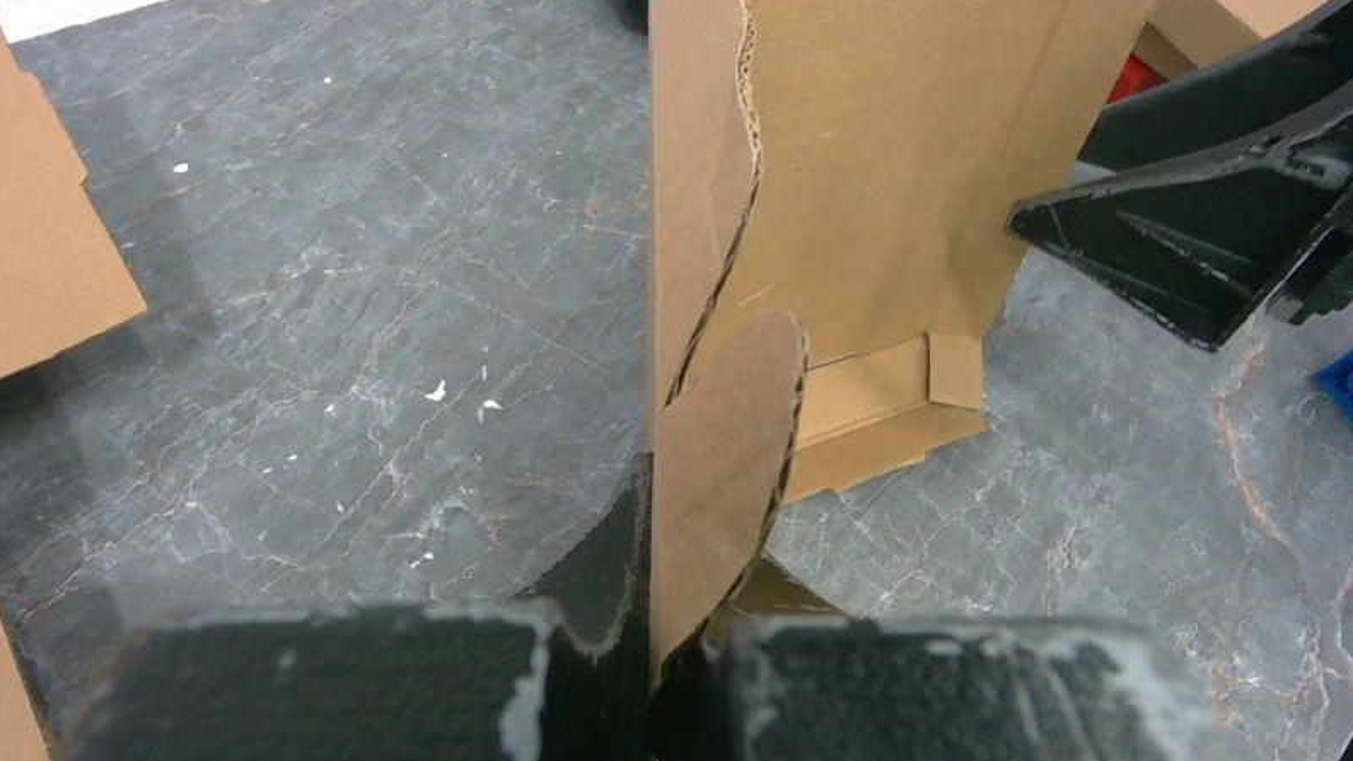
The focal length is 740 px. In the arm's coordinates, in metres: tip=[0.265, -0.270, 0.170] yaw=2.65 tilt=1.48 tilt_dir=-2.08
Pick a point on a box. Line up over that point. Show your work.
Box: at (40, 290)
Where the gripper would land: (667, 471)
Gap right in the image ≈ -0.228 m
Gap up in the image ≈ 0.115 m
Image right, in the arm's axes = (cos(yaw), sin(yaw)) = (cos(2.65), sin(2.65)) = (-0.882, 0.472)
Image up, in the arm's axes = (-sin(yaw), cos(yaw)) = (-0.472, -0.882)
Move = gap right · image right + gap up · image up = -0.228 · (-0.882, 0.472) + 0.115 · (-0.472, -0.882) = (0.147, -0.209) m
New position = tip + move = (0.265, -0.270) + (0.147, -0.209) = (0.412, -0.479) m
Distance to move = √(0.147² + (-0.209)²) = 0.256 m
Lined up already (within 0.02 m)? 0.256 ≥ 0.02, so no
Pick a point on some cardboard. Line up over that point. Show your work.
Cardboard: at (879, 99)
Where the gripper would land: (667, 471)
Gap right in the image ≈ 0.062 m
Gap up in the image ≈ 0.119 m
Image right, in the arm's axes = (cos(yaw), sin(yaw)) = (cos(2.65), sin(2.65)) = (-0.882, 0.472)
Image up, in the arm's axes = (-sin(yaw), cos(yaw)) = (-0.472, -0.882)
Move = gap right · image right + gap up · image up = 0.062 · (-0.882, 0.472) + 0.119 · (-0.472, -0.882) = (-0.111, -0.076) m
New position = tip + move = (0.265, -0.270) + (-0.111, -0.076) = (0.154, -0.346) m
Distance to move = √((-0.111)² + (-0.076)²) = 0.135 m
Lined up already (within 0.02 m)? 0.135 ≥ 0.02, so no
